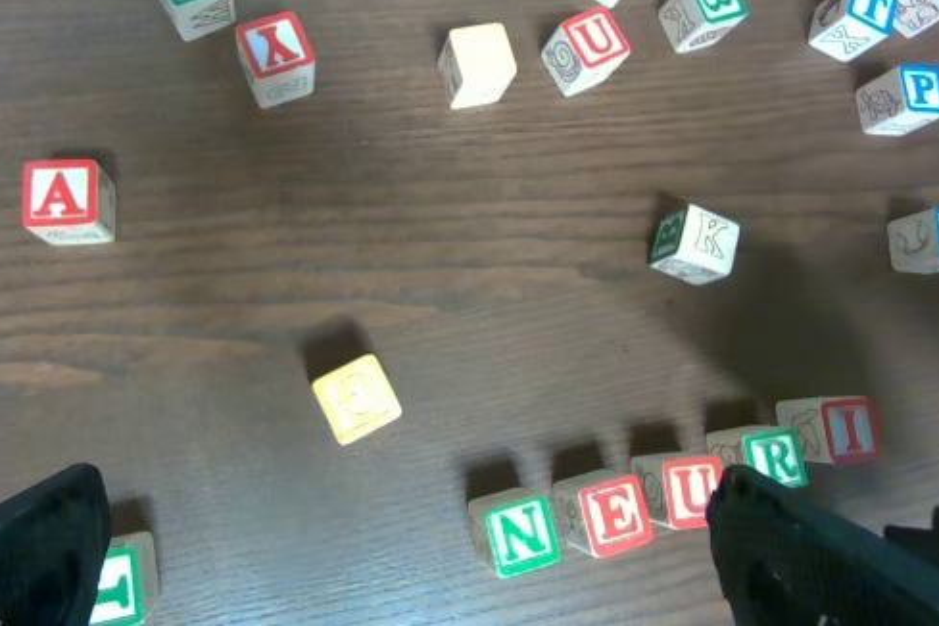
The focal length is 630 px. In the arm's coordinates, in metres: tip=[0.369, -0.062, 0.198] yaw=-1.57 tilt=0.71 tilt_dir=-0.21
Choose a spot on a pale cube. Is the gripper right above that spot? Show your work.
Pale cube: at (584, 52)
Spot straight below the gripper: (321, 455)
Gap right in the image ≈ 0.127 m
Gap up in the image ≈ 0.204 m
Image right, in the arm's axes = (cos(yaw), sin(yaw)) = (cos(-1.57), sin(-1.57)) = (0.001, -1.000)
Image up, in the arm's axes = (-sin(yaw), cos(yaw)) = (1.000, 0.001)
Move = gap right · image right + gap up · image up = 0.127 · (0.001, -1.000) + 0.204 · (1.000, 0.001) = (0.204, -0.127) m
Goal = tip + move = (0.369, -0.062) + (0.204, -0.127) = (0.573, -0.189) m
Distance to move = √(0.204² + (-0.127)²) = 0.240 m
Lined up (within 0.02 m)? 0.240 ≥ 0.02, so no
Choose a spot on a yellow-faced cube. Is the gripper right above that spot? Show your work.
Yellow-faced cube: at (358, 402)
Spot straight below the gripper: (321, 455)
Gap right in the image ≈ 0.013 m
Gap up in the image ≈ 0.024 m
Image right, in the arm's axes = (cos(yaw), sin(yaw)) = (cos(-1.57), sin(-1.57)) = (0.001, -1.000)
Image up, in the arm's axes = (-sin(yaw), cos(yaw)) = (1.000, 0.001)
Move = gap right · image right + gap up · image up = 0.013 · (0.001, -1.000) + 0.024 · (1.000, 0.001) = (0.024, -0.013) m
Goal = tip + move = (0.369, -0.062) + (0.024, -0.013) = (0.393, -0.075) m
Distance to move = √(0.024² + (-0.013)²) = 0.027 m
Lined up (within 0.02 m)? 0.027 ≥ 0.02, so no
